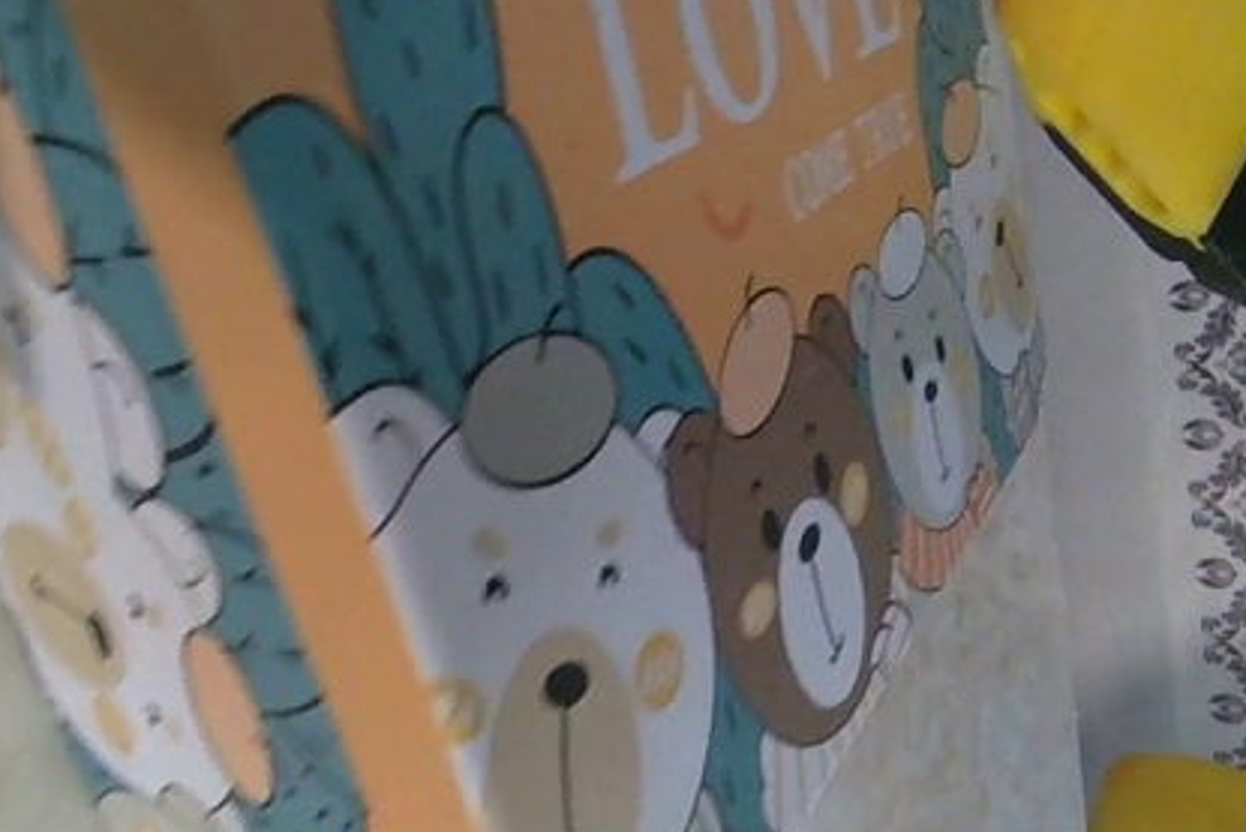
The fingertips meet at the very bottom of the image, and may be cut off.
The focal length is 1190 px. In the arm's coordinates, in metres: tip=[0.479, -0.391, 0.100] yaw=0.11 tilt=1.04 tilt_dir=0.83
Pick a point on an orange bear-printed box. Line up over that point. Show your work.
Orange bear-printed box: pixel (406, 142)
Where the gripper would land: (415, 793)
Gap right in the image ~ -0.010 m
Gap up in the image ~ 0.052 m
Image right, in the arm's axes = (cos(yaw), sin(yaw)) = (cos(0.11), sin(0.11)) = (0.994, 0.110)
Image up, in the arm's axes = (-sin(yaw), cos(yaw)) = (-0.110, 0.994)
Move = gap right * image right + gap up * image up = -0.010 * (0.994, 0.110) + 0.052 * (-0.110, 0.994) = (-0.016, 0.051) m
New position = tip + move = (0.479, -0.391) + (-0.016, 0.051) = (0.463, -0.340) m
Distance to move = sqrt((-0.016)**2 + 0.051**2) = 0.053 m
Lined up before moving (within 0.02 m)? 0.053 >= 0.02, so no
